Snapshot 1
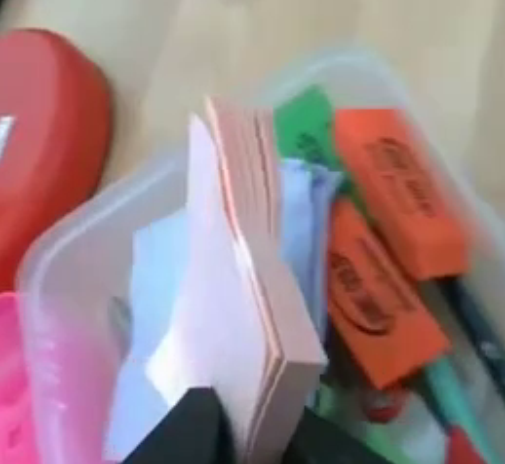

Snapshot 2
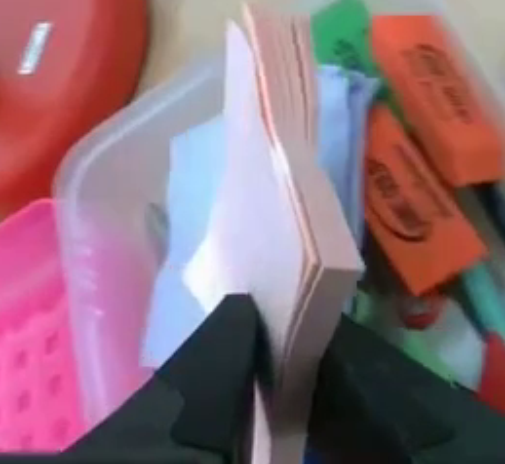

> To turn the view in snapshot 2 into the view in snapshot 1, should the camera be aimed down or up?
up
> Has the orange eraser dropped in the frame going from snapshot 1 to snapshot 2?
no
